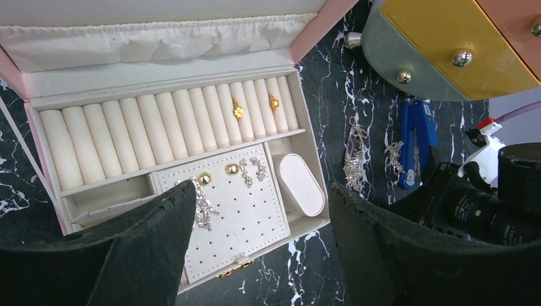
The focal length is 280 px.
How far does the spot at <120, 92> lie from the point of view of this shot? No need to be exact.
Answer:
21 centimeters.
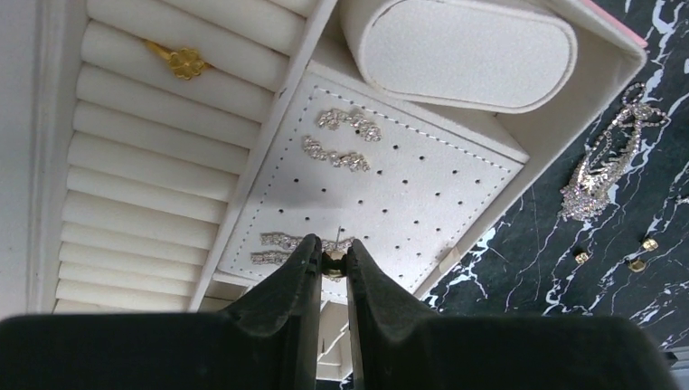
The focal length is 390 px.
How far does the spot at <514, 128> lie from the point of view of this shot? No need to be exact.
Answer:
16 centimeters.
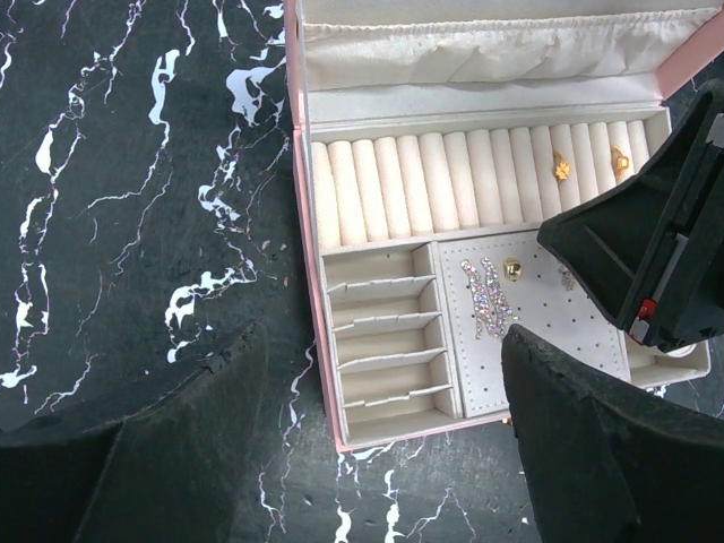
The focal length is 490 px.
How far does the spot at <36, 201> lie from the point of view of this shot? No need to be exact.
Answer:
31 centimeters.
